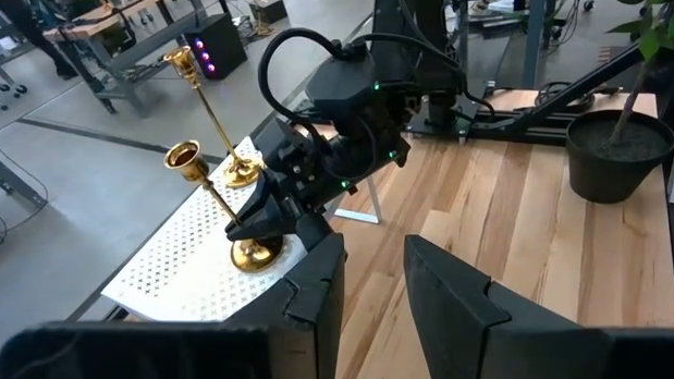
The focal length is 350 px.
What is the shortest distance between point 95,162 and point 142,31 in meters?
1.34

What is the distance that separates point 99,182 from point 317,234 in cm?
308.4

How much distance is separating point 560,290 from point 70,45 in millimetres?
4132

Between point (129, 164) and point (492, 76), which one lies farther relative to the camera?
point (129, 164)

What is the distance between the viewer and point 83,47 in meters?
3.29

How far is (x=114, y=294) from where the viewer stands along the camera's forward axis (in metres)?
0.42

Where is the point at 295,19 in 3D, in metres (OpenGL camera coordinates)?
(-0.539, 2.218, -4.592)

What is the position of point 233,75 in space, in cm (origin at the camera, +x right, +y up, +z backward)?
(-109.0, 119.9, -372.5)

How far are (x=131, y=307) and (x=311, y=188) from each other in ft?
0.84

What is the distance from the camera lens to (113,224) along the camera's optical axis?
91.34 inches

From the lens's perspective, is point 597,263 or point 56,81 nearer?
point 597,263

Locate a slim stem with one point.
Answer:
(221,204)

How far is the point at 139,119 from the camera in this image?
3.48 meters

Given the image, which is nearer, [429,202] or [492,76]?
[429,202]

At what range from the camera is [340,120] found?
32.8cm

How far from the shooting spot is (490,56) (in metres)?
2.50

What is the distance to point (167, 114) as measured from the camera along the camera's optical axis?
3.40m

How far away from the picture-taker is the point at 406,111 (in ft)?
1.25
